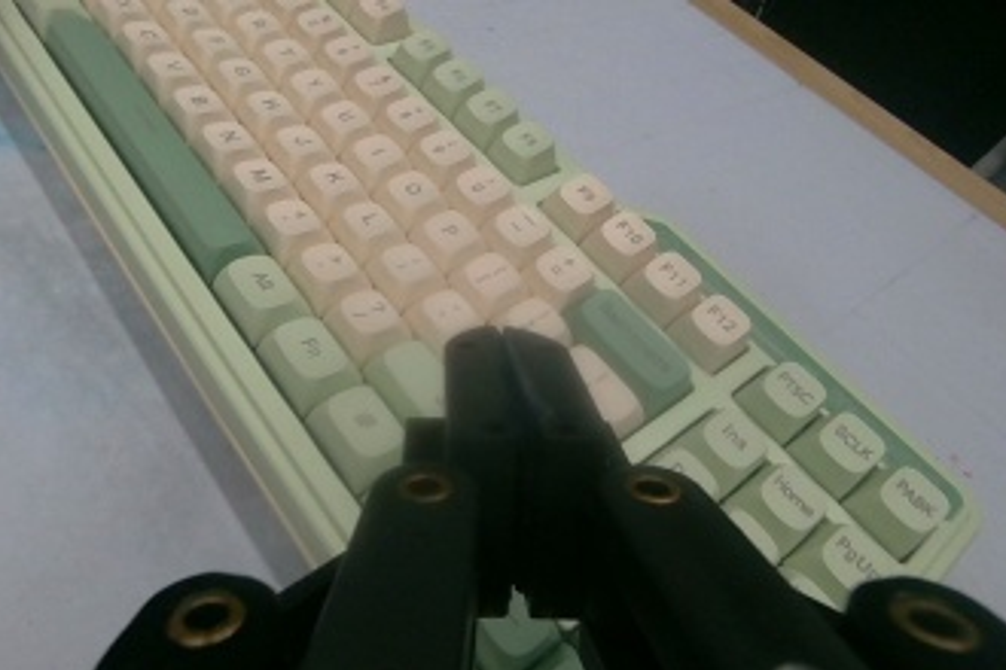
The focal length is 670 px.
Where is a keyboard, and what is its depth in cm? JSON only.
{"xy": [342, 208], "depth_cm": 19.2}
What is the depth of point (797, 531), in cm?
15.4
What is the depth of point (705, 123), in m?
0.333
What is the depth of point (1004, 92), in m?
1.293
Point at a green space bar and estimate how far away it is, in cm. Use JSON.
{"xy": [211, 232], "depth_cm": 17.4}
